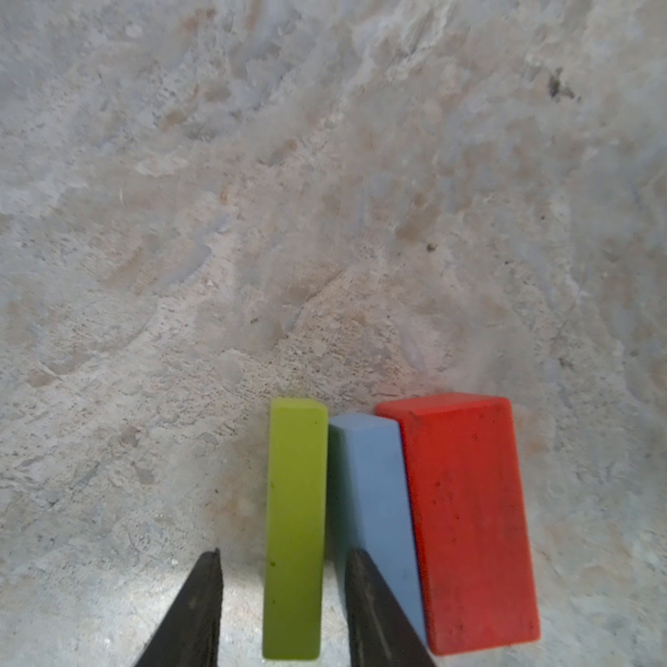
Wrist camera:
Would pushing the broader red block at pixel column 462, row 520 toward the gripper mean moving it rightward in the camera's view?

no

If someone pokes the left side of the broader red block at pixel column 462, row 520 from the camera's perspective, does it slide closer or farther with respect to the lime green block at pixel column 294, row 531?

farther

